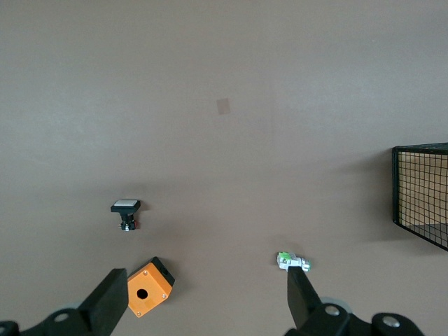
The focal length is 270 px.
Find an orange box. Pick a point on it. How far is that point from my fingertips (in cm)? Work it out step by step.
Where the fingertips would meet: pixel (209, 273), depth ≈ 16.4 cm
Orange box: pixel (148, 287), depth ≈ 51.8 cm
Ahead = object depth − fingertip depth = 51.8 − 16.4 = 35.4 cm
Right of the fingertips ≈ -13.8 cm
Down from the fingertips ≈ 16.1 cm
Straight-line distance = √(ahead² + right² + down²) = √(35.4² + (-13.8)² + 16.1²) = 41.3 cm
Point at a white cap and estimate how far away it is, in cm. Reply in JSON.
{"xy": [126, 203], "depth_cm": 54.9}
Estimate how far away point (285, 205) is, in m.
0.56
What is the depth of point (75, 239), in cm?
58.3
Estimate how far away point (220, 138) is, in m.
0.54
